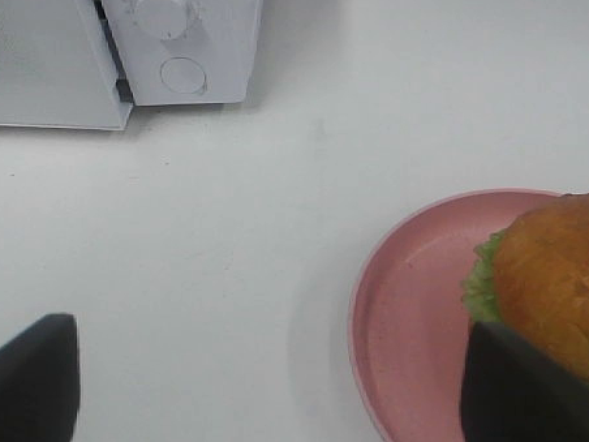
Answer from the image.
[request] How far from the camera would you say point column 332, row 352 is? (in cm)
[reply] 39.2 centimetres
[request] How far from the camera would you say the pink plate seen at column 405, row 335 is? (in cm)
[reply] 38.8 centimetres
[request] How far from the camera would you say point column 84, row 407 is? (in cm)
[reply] 38.2 centimetres
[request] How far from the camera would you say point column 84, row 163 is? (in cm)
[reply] 50.8 centimetres
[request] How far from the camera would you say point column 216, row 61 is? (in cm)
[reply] 48.5 centimetres
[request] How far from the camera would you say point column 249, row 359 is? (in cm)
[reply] 39.3 centimetres
